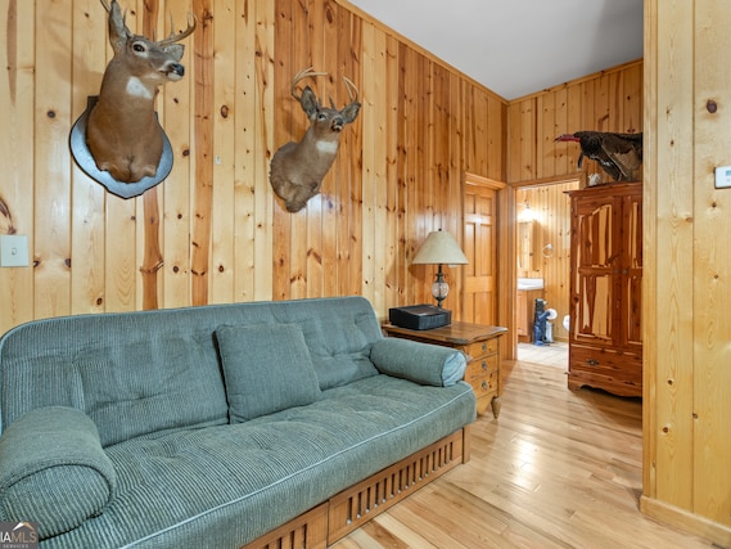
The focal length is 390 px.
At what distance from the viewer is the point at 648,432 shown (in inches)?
69.3

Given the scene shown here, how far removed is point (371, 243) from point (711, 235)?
76.1 inches

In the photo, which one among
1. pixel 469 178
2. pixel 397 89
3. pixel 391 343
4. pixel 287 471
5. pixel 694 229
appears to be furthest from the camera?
pixel 469 178

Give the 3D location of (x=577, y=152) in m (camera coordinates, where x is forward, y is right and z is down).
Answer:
(3.87, 2.13, -1.22)

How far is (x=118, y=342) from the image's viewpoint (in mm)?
1599

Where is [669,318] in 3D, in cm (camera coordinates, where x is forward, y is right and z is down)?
(170, 135, 19)

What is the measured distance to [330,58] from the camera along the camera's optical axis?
2.68 meters

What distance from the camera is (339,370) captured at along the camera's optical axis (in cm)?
217

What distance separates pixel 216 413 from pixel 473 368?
5.16ft

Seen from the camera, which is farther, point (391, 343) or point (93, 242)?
point (391, 343)

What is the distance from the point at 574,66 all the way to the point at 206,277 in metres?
3.75

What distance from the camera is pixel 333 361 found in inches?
85.9

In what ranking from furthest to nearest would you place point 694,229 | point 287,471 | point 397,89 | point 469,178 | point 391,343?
point 469,178 → point 397,89 → point 391,343 → point 694,229 → point 287,471

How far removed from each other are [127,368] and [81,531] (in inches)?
27.9

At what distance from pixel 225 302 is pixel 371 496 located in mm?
1250

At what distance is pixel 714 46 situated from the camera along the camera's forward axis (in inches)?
62.3

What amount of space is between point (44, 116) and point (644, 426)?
299cm

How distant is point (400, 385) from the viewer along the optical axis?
212cm

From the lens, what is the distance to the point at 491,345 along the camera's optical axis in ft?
8.73

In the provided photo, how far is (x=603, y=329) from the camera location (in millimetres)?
3334

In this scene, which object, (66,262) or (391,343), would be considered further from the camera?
(391,343)

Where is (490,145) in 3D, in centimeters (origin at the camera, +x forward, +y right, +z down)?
(418, 135, -139)

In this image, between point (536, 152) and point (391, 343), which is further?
point (536, 152)
